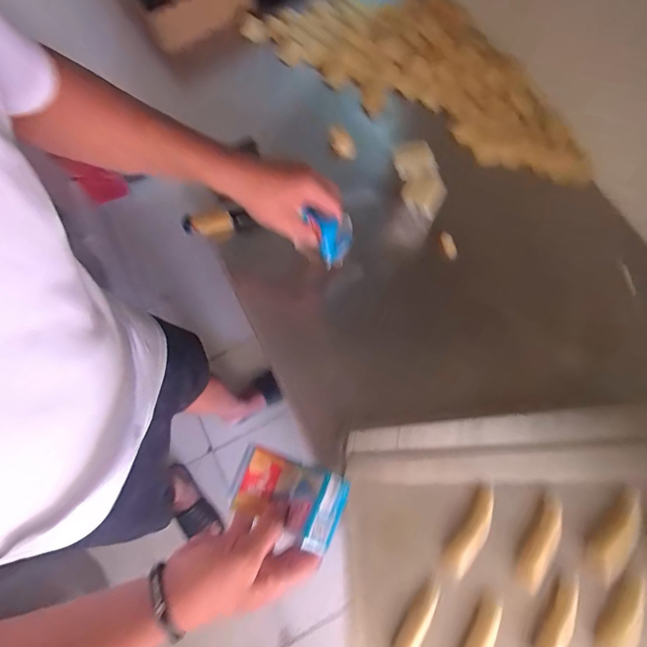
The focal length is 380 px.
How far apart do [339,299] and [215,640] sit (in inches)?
49.99

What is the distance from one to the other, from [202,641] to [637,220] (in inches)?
63.10

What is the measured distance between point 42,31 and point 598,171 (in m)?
1.922

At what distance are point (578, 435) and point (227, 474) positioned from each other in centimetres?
107.4

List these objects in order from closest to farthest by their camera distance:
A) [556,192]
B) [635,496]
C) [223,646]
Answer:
[635,496]
[556,192]
[223,646]

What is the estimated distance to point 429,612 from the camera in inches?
17.87

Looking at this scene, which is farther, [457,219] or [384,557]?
[457,219]

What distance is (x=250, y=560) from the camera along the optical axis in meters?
0.325

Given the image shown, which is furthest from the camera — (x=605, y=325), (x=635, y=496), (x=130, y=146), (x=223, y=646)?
(x=223, y=646)

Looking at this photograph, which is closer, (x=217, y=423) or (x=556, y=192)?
(x=556, y=192)

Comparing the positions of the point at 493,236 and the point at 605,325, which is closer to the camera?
the point at 605,325

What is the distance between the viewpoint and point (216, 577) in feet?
1.032

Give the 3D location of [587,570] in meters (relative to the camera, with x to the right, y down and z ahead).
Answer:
(0.300, 0.281, 0.438)

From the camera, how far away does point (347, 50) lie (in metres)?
0.711

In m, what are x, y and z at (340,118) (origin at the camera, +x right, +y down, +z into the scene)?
(0.034, -0.410, 0.769)

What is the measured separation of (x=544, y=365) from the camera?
0.590m

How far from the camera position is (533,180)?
26.01 inches

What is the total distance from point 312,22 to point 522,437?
82.3 centimetres

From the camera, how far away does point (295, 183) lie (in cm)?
46.2

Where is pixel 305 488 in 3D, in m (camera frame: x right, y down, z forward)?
(-0.017, 0.155, 0.362)

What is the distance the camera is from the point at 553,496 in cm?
46.9

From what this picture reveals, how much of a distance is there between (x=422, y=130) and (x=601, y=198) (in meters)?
0.317

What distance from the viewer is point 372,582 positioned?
1.585ft
